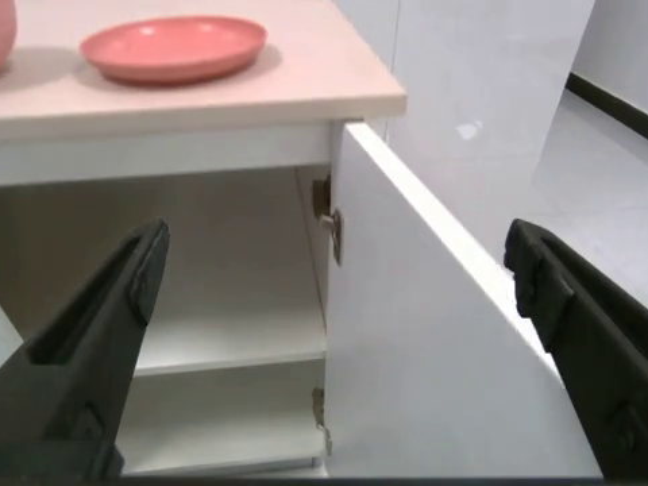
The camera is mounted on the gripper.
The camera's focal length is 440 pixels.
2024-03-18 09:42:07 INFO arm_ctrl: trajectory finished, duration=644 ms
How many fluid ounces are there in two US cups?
16 fluid ounces
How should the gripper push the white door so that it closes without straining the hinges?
Push gently near the edge farthest from the hinges and swing it slowly.
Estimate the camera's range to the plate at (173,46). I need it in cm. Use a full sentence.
Seen from the camera, the plate at (173,46) lies at a depth of 44.4 cm.
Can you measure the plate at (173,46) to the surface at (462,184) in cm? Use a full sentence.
The surface at (462,184) lies at a distance from the plate at (173,46) of about 89.7 cm.
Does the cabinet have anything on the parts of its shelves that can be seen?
No, the visible parts of the shelves are empty.
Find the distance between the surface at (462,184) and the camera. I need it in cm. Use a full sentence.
As far as I can tell, the surface at (462,184) is 117.4 cm from the camera.
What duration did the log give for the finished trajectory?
644 ms
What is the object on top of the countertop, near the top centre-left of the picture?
A pink plate
